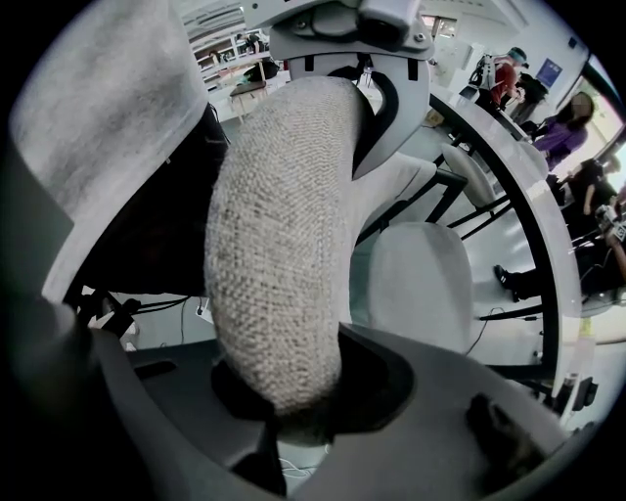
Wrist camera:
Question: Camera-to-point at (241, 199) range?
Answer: 3.1 inches.

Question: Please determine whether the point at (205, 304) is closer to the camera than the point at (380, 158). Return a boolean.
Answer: False

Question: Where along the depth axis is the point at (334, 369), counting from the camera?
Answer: 3.2 inches.

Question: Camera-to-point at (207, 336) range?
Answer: 29.9 inches.

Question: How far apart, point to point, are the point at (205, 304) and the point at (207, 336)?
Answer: 8.6 inches.

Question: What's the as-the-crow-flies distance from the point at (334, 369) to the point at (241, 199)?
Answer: 4.8 inches.

